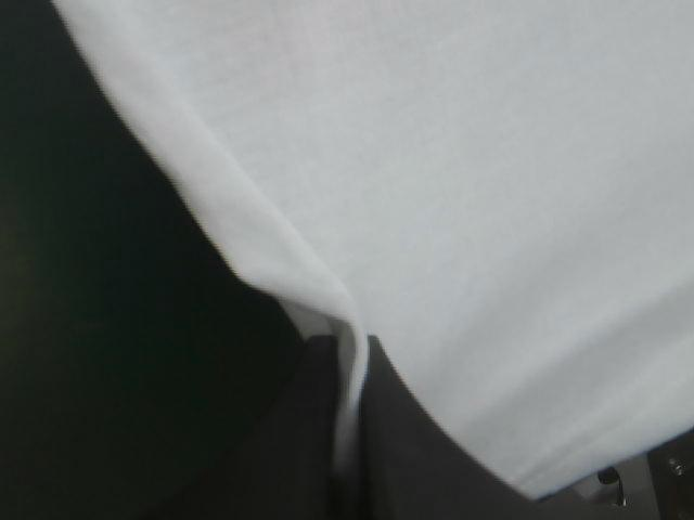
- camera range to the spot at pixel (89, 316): 14.0 centimeters.
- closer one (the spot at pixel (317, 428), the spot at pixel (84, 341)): The spot at pixel (317, 428).
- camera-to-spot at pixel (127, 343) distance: 14.5 centimeters.
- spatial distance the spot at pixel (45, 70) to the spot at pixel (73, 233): 3.9 centimeters.
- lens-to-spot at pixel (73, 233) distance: 13.5 centimeters.
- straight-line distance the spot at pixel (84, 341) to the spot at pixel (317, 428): 8.9 centimeters.
